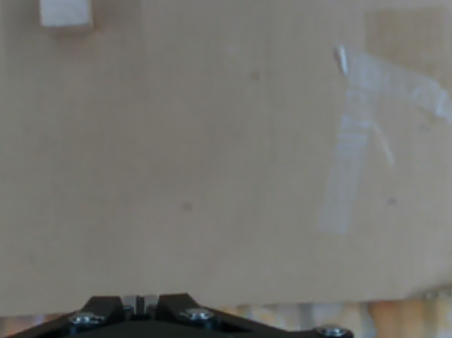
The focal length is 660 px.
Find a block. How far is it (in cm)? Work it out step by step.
Position in the image: (67, 19)
Endpoints: (40, 5), (91, 5)
Apparent span = 91 - 40 = 51 px
True span: about 3.0 cm
Depth = focal length * true span / apparent span = 660 * 3.0 / 51 = 38.8 cm
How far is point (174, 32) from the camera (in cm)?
41.6
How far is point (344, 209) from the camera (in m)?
0.42
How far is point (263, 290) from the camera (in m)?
0.42
